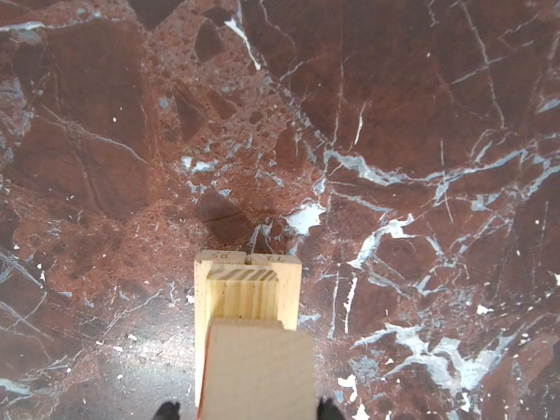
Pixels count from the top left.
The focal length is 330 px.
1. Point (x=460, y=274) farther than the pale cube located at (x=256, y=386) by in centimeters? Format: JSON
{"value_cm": 10.9}
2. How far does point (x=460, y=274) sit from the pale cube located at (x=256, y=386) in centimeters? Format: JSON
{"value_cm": 15.6}
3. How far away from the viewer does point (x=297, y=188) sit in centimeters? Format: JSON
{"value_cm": 18.6}
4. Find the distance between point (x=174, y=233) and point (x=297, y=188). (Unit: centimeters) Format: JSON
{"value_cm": 7.2}
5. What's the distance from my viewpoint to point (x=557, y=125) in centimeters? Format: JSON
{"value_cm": 19.9}
